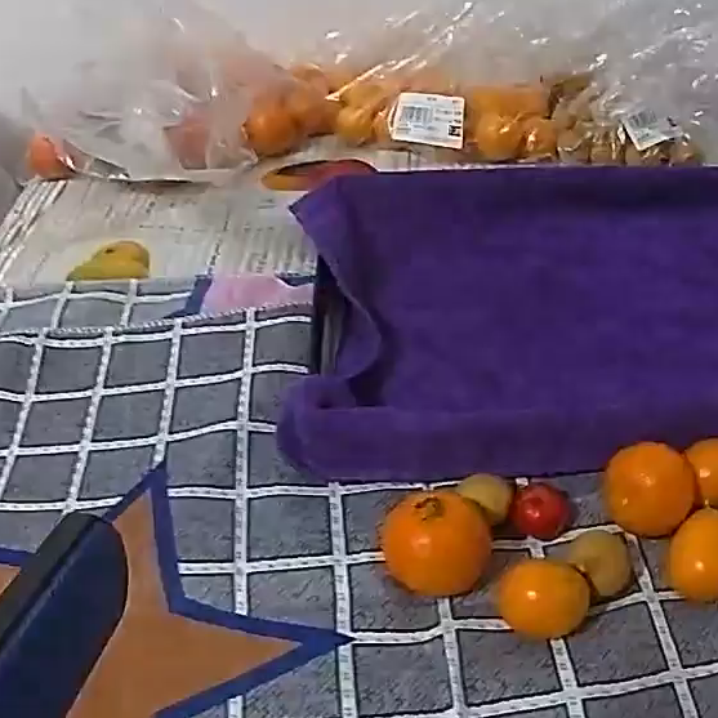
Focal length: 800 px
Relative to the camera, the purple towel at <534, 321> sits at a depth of 43.2 centimetres.
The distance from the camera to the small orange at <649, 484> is 31.4 centimetres.
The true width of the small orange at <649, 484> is 3.9 centimetres.
